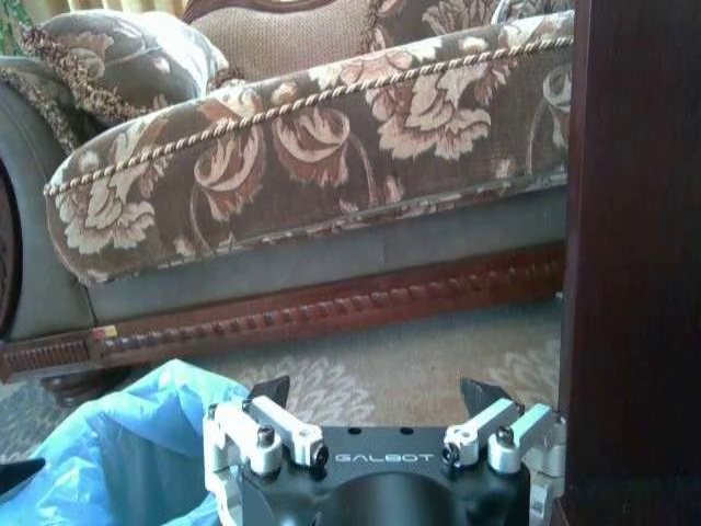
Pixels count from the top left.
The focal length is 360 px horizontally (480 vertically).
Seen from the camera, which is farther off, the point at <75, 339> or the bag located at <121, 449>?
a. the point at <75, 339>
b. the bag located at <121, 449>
a
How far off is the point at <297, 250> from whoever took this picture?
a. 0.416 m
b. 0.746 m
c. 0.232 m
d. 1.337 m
b
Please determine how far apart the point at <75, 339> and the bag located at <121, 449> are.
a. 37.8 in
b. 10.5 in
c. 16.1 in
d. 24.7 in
d
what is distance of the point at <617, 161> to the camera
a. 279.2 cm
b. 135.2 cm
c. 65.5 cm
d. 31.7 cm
d
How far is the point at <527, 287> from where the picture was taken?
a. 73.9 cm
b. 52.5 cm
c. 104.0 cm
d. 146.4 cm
a
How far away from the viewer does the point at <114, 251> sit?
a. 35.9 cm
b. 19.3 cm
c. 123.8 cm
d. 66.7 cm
d
